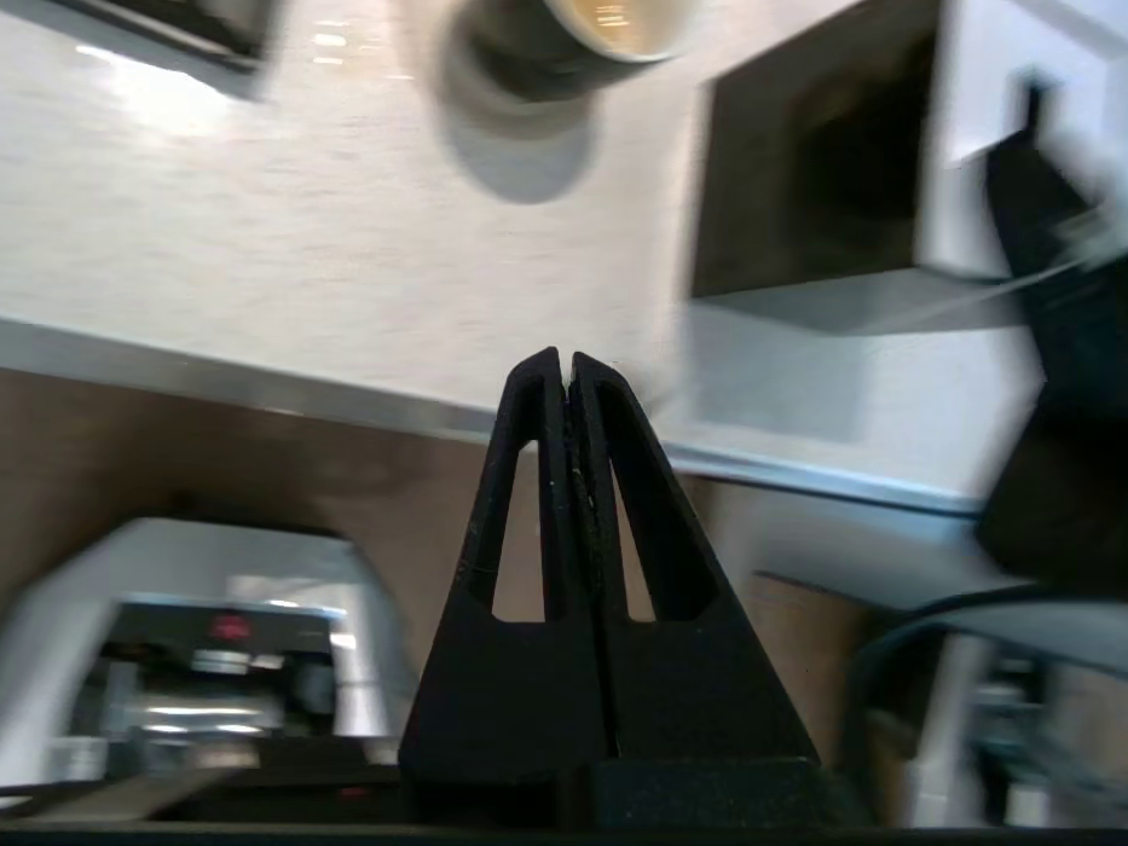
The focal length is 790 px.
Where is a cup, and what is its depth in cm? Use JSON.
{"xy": [570, 32], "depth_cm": 31.8}
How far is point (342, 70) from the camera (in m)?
0.374
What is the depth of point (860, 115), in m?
0.355
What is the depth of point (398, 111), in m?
0.386
